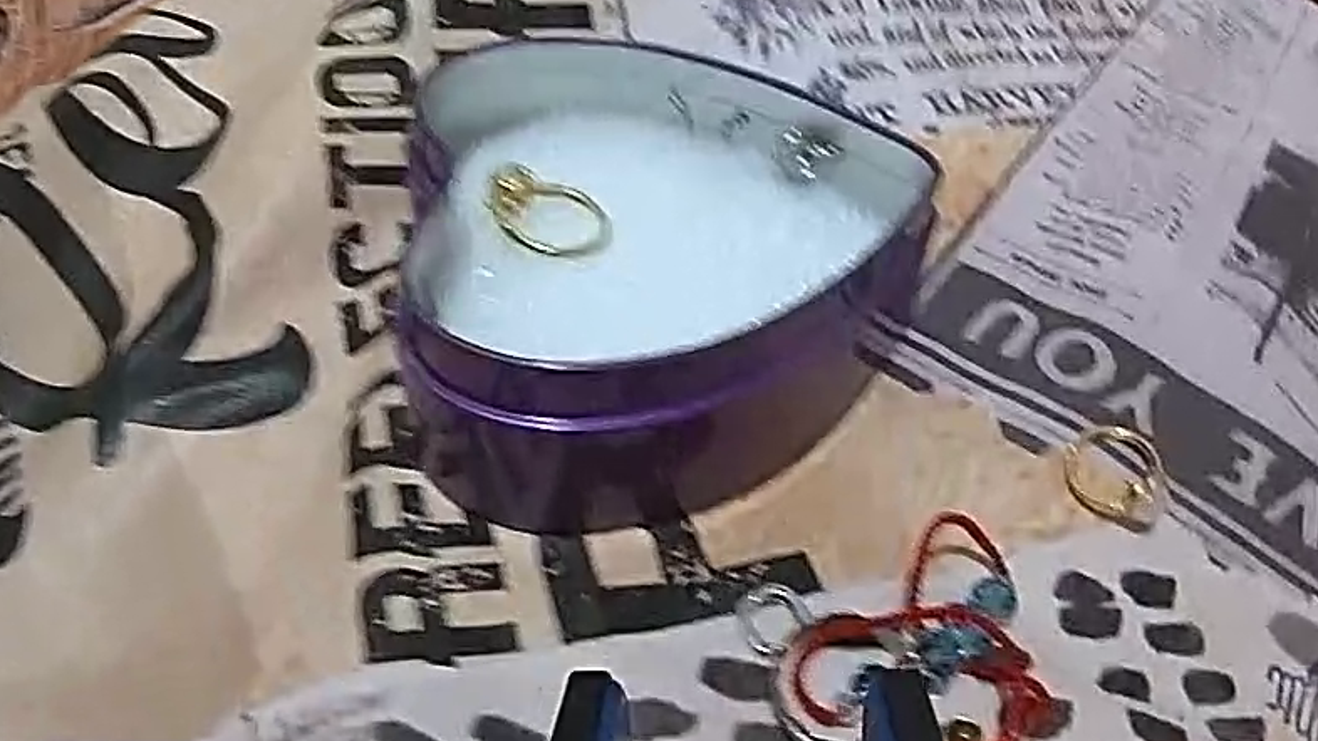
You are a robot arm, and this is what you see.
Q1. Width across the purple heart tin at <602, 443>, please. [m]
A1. About 0.077 m.

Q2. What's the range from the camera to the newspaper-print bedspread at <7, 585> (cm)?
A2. About 15.4 cm.

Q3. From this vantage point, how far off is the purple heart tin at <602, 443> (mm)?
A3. About 147 mm.

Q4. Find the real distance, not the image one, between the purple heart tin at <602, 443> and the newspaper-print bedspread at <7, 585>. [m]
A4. About 0.120 m.

